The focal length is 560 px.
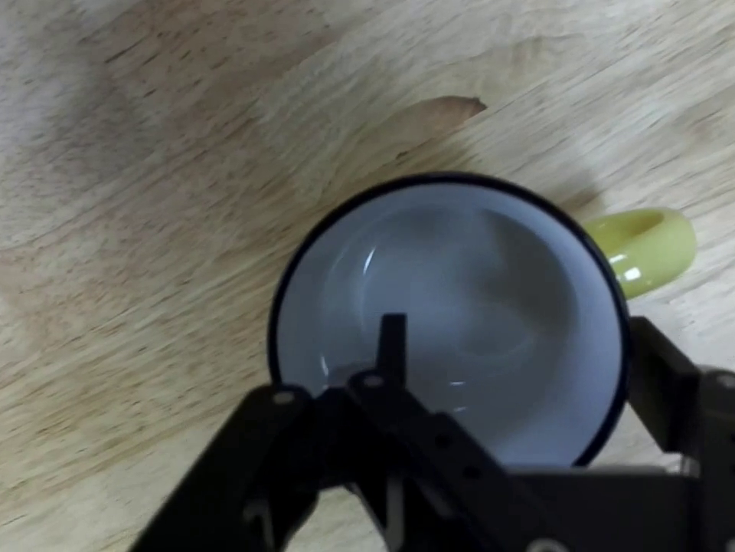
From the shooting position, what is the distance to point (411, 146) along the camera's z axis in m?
0.223

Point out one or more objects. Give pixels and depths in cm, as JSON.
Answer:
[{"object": "cup", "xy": [456, 284], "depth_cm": 21.5}]

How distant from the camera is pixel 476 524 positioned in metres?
0.073

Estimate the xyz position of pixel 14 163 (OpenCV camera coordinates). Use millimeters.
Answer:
(-148, -47, 251)

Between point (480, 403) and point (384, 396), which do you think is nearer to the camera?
point (384, 396)

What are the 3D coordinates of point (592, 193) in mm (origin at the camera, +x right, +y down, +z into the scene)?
(88, -32, 215)

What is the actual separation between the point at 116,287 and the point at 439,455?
203mm

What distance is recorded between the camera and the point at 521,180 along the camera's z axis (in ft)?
0.715

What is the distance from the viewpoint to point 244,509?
0.288 ft

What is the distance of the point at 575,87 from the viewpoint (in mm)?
209

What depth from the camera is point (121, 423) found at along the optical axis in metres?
0.265

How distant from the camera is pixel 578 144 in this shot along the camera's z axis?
0.697ft

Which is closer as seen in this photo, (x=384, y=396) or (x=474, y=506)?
(x=474, y=506)

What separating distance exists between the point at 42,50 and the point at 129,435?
167 mm

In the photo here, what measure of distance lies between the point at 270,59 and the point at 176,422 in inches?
6.40

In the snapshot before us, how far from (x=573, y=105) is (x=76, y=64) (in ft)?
0.653

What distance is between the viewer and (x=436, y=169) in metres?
0.222

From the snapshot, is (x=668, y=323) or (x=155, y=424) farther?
(x=155, y=424)
